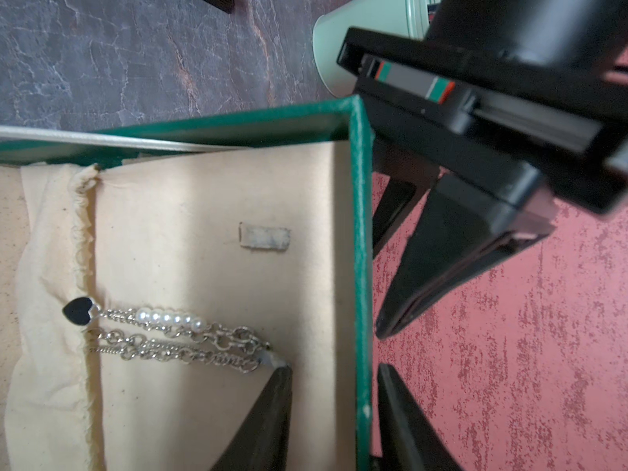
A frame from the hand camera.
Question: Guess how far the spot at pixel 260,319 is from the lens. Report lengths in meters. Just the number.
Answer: 0.101

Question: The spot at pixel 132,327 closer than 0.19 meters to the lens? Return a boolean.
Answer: True

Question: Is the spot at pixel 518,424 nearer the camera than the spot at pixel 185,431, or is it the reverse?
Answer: spot at pixel 185,431

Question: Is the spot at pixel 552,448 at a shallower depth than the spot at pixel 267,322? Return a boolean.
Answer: False

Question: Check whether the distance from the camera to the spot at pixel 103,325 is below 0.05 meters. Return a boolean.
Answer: False

